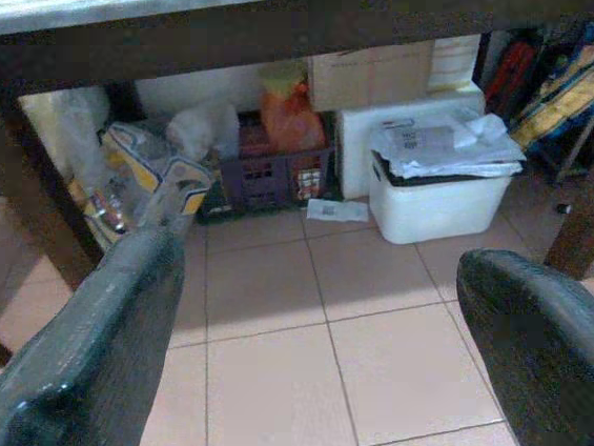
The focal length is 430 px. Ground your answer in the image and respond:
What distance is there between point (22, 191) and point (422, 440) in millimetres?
765

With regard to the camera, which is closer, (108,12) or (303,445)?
(108,12)

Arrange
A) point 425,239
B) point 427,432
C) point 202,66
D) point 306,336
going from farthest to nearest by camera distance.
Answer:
point 425,239 > point 306,336 > point 427,432 > point 202,66

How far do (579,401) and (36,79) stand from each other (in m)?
0.607

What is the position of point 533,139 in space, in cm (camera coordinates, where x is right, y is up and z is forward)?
(58.7, 20.7, 106.1)

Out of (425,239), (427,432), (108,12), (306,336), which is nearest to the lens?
(108,12)

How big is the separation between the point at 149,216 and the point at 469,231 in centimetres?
77.7

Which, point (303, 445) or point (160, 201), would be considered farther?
point (160, 201)

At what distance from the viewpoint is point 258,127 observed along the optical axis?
1.120 meters

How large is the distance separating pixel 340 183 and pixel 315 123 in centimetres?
19.7

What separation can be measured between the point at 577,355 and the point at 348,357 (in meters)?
0.860

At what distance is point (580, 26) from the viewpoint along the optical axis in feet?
3.956

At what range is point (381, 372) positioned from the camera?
0.851m

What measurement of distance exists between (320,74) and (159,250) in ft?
3.197

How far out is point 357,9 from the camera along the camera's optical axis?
50.6cm

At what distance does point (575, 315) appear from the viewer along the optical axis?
0.066 m

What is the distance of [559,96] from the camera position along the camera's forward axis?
961 millimetres

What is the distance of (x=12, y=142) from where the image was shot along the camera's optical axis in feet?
1.786

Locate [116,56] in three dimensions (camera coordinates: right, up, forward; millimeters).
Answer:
(-214, 197, 504)

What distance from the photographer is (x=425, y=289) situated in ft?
3.229

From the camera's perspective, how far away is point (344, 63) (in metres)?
0.980

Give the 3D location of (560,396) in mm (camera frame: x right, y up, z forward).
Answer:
(41, -27, 66)

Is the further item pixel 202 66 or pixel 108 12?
pixel 202 66
